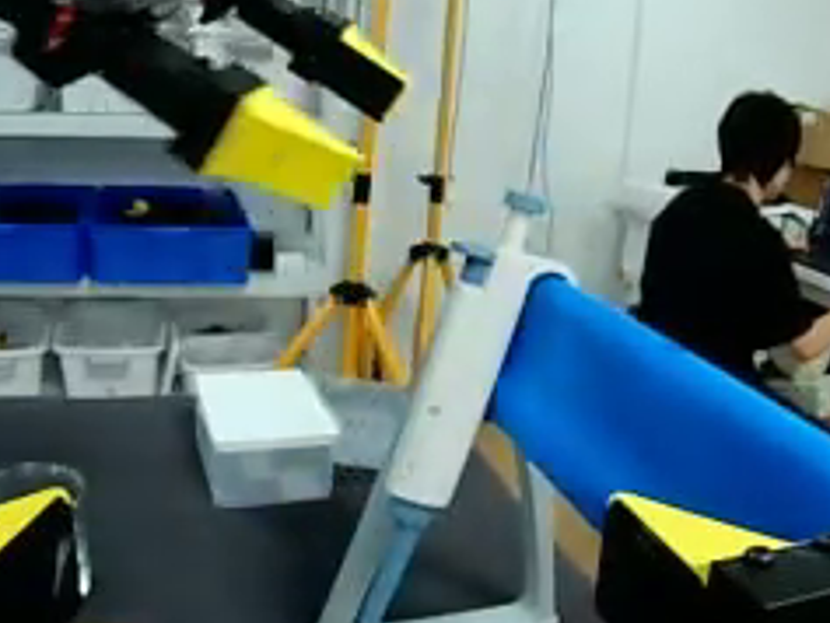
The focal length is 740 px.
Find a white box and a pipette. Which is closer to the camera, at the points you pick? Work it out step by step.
White box: at (264, 435), depth: about 56.7 cm
Pipette: at (436, 425), depth: about 31.0 cm
Depths: 31.0 < 56.7
Closer: pipette
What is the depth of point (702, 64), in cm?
278.2
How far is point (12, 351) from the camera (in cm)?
184.9
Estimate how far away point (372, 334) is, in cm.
194.7
